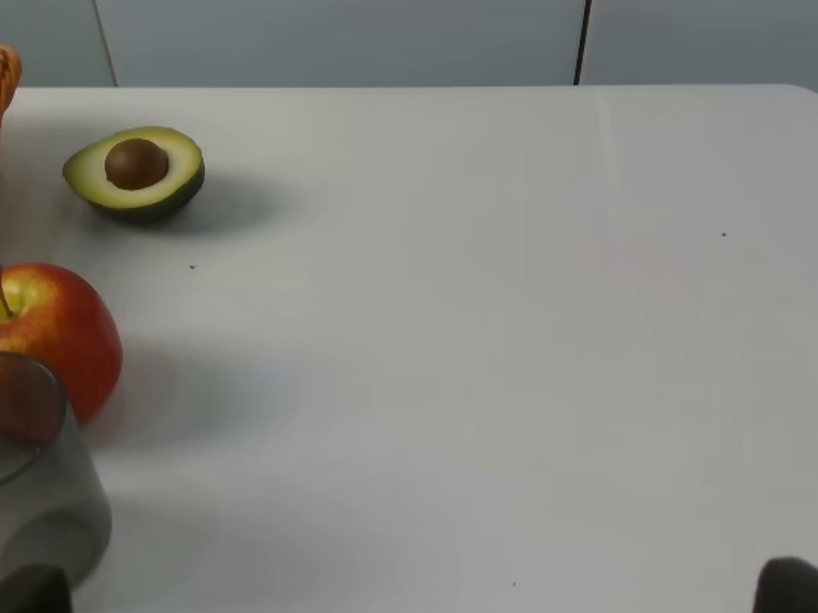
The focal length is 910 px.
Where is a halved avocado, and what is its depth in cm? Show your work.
Position in the image: (134, 172)
Endpoints: (88, 201), (198, 146)
Apparent size = √((198 - 88)² + (201 - 146)²) = 123 px
Actual size ≈ 7.3 cm
Distance = focal length × actual size / apparent size = 910 × 7.3 / 123 = 54.0 cm
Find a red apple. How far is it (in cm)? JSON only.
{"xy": [32, 330], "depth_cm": 41.4}
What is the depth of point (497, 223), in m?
0.561
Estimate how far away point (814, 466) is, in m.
0.439
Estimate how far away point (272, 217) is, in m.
0.569
